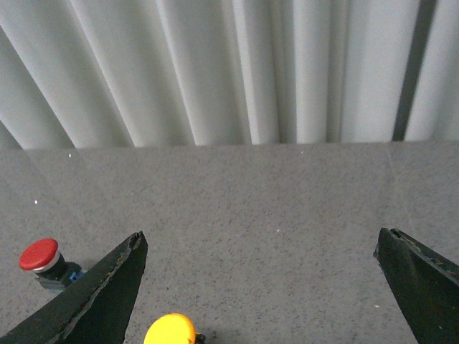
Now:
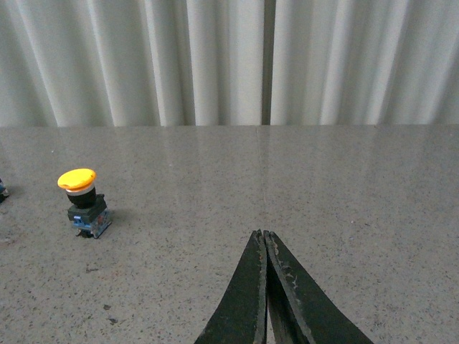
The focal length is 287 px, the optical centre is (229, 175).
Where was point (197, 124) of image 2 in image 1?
[299, 140]
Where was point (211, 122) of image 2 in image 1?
[318, 138]
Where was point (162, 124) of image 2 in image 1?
[254, 141]
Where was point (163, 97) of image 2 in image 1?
[256, 110]
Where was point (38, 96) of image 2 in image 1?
[113, 110]
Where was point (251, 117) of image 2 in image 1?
[378, 130]
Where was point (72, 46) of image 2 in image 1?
[143, 54]
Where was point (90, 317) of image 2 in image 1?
out of view
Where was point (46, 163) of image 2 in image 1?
[125, 215]
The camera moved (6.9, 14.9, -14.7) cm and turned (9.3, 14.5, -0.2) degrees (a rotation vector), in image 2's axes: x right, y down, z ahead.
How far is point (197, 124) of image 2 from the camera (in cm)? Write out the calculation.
Match in image 1: (299, 140)
Lens distortion: small
Corrected for the turn = (299, 140) rotated by (-9.3, -14.5, 0.2) degrees = (225, 187)
Parallax in y = 187 - 124 = 63 px
Pixels from centre = 187 - 175 = 12 px
Depth = (focal length * move down - pixels from centre * move ahead) / parallax = (287 * 14.9 - 12 * (-14.7)) / 63 = (4276.3 - (-176.4)) / 63 = 4452.7 / 63 = 70.7 cm
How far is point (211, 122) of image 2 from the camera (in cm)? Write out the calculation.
Match in image 1: (318, 138)
Lens distortion: small
Corrected for the turn = (318, 138) rotated by (-9.3, -14.5, 0.2) degrees = (242, 186)
Parallax in y = 186 - 122 = 64 px
Pixels from centre = 186 - 175 = 11 px
Depth = (focal length * move down - pixels from centre * move ahead) / parallax = (287 * 14.9 - 11 * (-14.7)) / 64 = (4276.3 - (-161.7)) / 64 = 4438 / 64 = 69.3 cm
